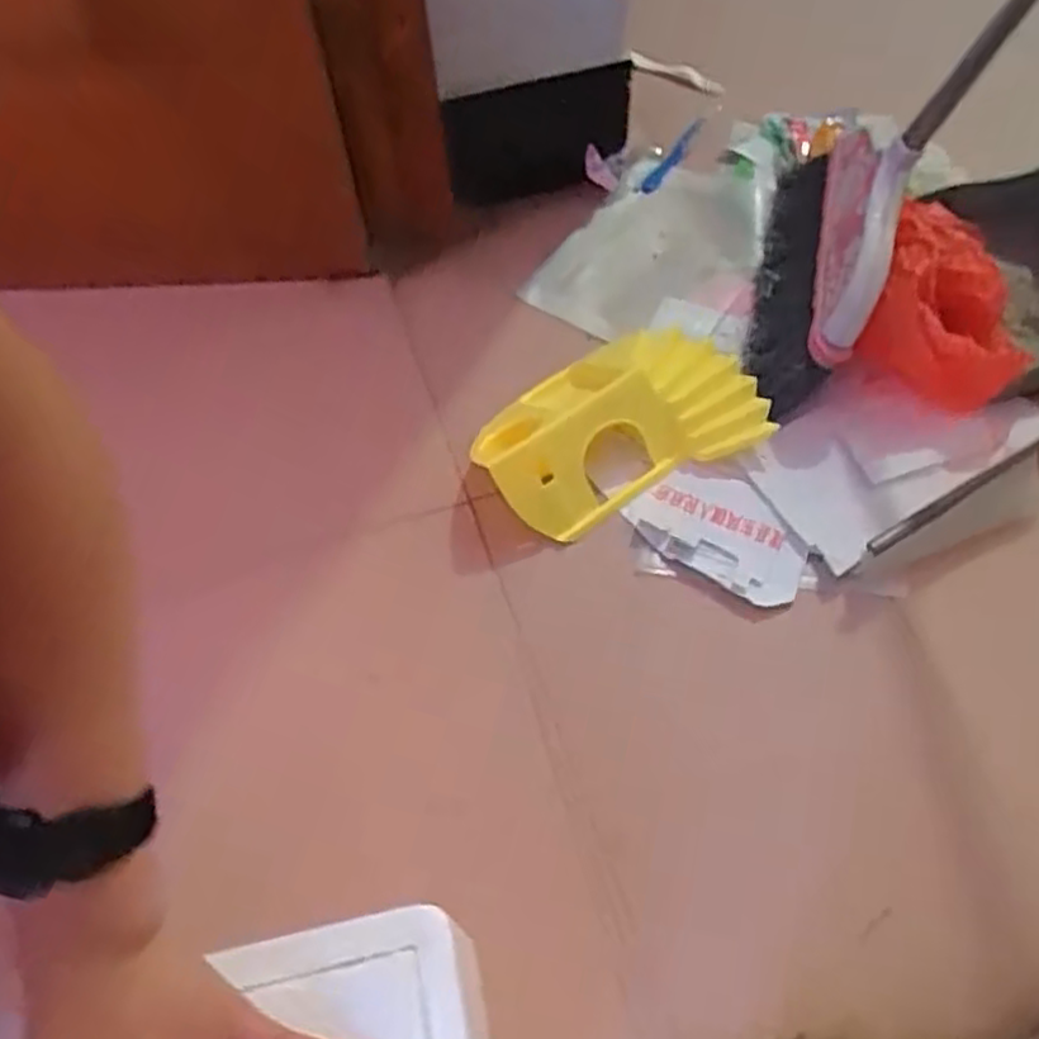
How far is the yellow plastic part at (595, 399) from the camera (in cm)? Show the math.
Opposite edges: (498, 492), (739, 363)
Real size: about 22.8 cm
Size in the image = sqrt((739 - 498)^2 + (492 - 363)^2) = 273 px
Focal length: about 850 px
Depth = focal length * real size / size in the image = 850 * 22.8 / 273 = 71.0 cm
